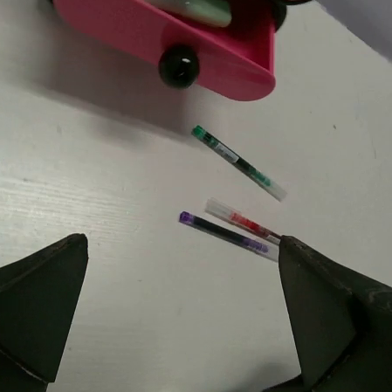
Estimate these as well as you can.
The red pen at column 242, row 221, left of the hand or right of it? -> right
What forward distance along the approach axis separates the fingertips from the red pen at column 242, row 221 in millimetres? Just the number. -> 138
the blue pen at column 226, row 234 or the green pen at column 236, row 160 closer to fingers -> blue pen
Determine whether the pale-teal marker at column 197, row 6 is within 300 mm of the end-effector fingertips. -> Yes
